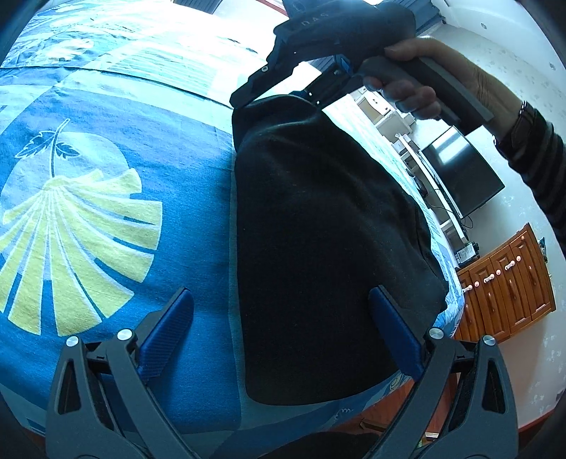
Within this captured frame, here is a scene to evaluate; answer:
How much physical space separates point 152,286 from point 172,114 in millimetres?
156

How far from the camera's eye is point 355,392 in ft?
0.331

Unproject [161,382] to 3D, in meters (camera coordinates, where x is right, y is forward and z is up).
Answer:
(-0.055, 0.069, -0.070)

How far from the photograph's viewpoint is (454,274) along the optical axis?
0.579 meters

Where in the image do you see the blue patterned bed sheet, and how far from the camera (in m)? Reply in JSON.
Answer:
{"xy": [106, 212], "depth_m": 0.092}

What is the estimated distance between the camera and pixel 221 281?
0.119 metres

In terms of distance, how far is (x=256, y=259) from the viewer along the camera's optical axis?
0.118 meters

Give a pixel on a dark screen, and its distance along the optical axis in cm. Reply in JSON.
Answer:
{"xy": [460, 173], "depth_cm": 134.5}

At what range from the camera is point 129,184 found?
10.8 centimetres

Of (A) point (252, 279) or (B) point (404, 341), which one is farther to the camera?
(A) point (252, 279)

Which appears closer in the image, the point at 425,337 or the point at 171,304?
the point at 425,337

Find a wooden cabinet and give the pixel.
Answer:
(506,282)

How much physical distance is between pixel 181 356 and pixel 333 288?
0.087 metres

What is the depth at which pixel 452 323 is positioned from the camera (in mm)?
386

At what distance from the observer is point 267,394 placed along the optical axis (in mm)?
89

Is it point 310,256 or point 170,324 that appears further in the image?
point 310,256

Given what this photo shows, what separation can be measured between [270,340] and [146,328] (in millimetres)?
61

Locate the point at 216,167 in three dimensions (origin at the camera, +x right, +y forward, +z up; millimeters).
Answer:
(-52, 163, 49)

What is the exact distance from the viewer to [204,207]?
0.138 metres

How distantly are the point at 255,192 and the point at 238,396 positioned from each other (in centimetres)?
11.9
